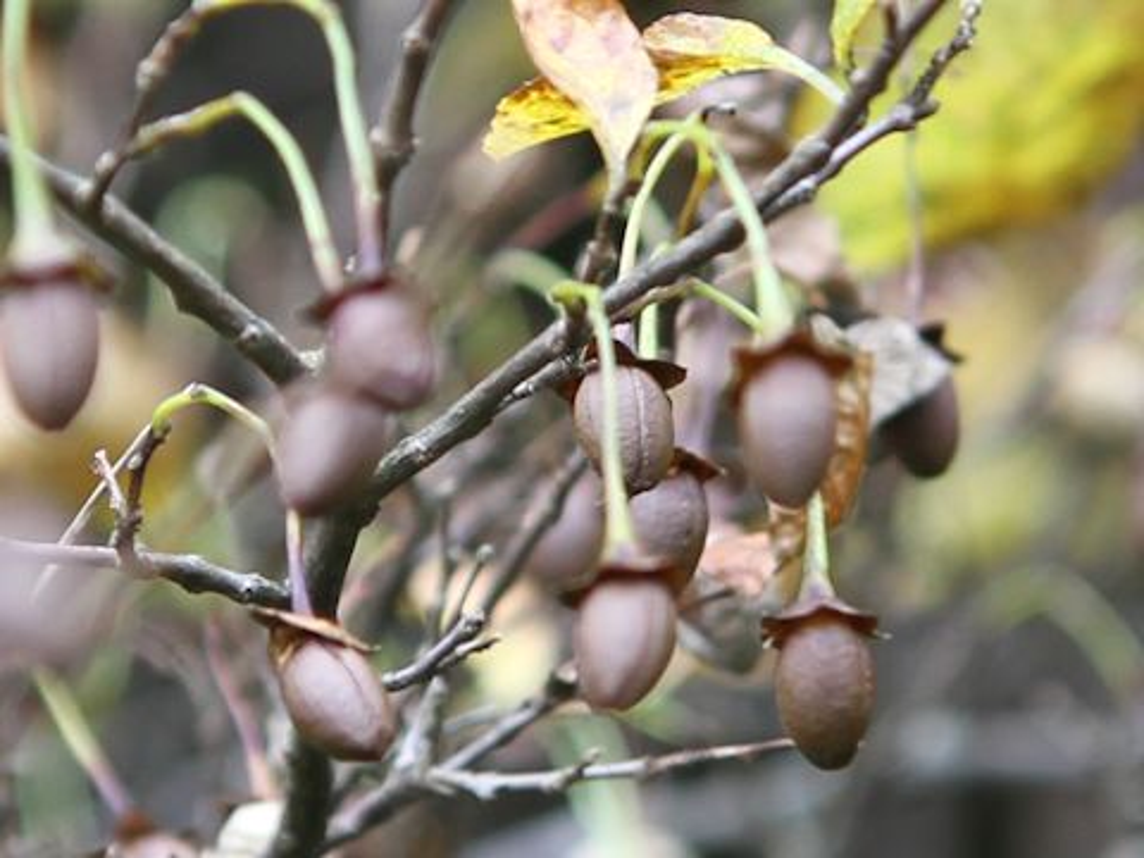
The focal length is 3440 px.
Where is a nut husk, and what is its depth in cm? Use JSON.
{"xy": [825, 680], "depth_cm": 30.3}
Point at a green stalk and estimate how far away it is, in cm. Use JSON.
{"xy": [611, 415], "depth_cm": 28.9}
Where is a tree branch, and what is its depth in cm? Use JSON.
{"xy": [592, 768], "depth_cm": 34.4}
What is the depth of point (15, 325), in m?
0.284
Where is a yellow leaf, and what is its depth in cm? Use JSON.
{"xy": [675, 77], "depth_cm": 33.2}
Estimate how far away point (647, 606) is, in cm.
28.8
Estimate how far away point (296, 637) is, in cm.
30.0
